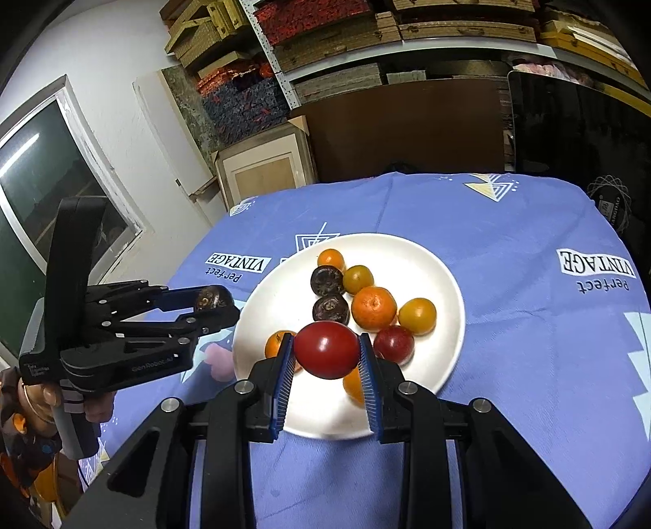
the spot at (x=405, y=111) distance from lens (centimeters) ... 77
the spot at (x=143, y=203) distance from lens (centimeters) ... 102
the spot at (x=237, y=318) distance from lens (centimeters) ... 19
